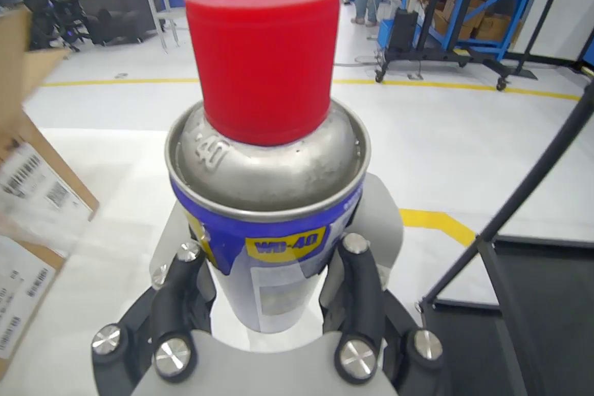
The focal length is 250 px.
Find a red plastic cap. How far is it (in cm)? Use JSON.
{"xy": [262, 33], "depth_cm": 4.6}
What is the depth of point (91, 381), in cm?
21.5
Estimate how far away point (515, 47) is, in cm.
237.2
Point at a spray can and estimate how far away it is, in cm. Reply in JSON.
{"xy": [266, 162], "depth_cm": 6.3}
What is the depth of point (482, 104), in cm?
173.4
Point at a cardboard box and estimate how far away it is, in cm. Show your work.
Location: (494, 25)
Endpoints: (487, 40), (498, 14)
Apparent span = √((498 - 487)² + (40 - 14)²) = 28 px
True span ≈ 25.8 cm
Distance = focal length × true span / apparent span = 250 × 25.8 / 28 = 230.4 cm
